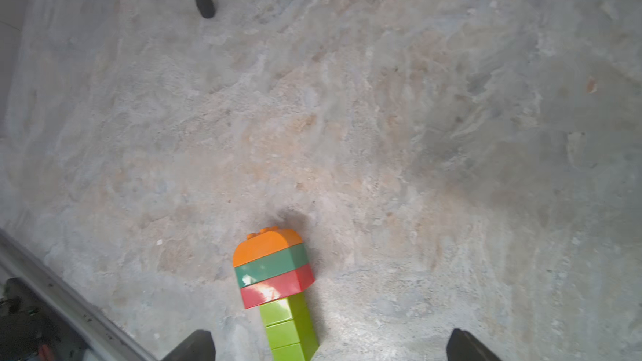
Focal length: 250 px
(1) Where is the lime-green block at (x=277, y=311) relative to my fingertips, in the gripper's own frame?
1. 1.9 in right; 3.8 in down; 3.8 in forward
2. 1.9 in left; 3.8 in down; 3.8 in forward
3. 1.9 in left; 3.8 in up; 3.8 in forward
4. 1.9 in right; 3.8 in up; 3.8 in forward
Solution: 2. 1.9 in left; 3.8 in down; 3.8 in forward
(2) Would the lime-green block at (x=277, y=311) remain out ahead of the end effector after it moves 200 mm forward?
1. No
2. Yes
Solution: 1. No
